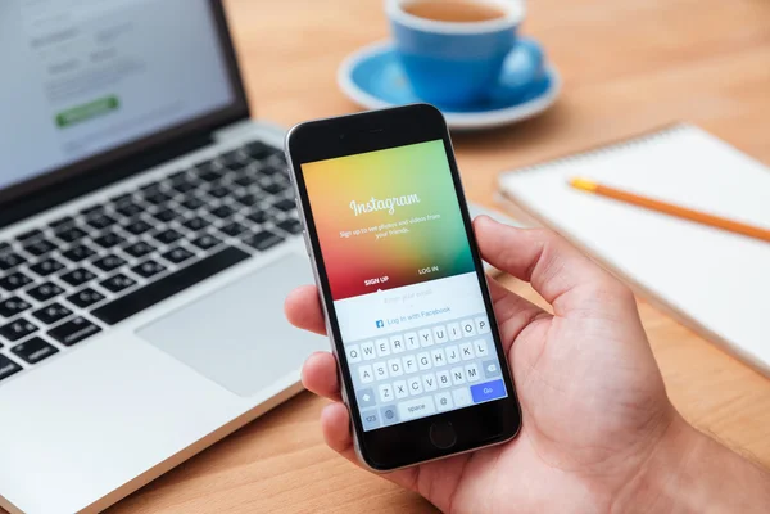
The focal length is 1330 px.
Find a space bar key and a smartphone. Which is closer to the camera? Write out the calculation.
Space bar key: at (168, 285), depth ≈ 63.4 cm
Smartphone: at (402, 287), depth ≈ 55.0 cm
Compare the depths: 55.0 < 63.4
Closer: smartphone
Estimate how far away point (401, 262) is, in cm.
55.2
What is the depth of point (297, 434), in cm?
57.2
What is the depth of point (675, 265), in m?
0.65
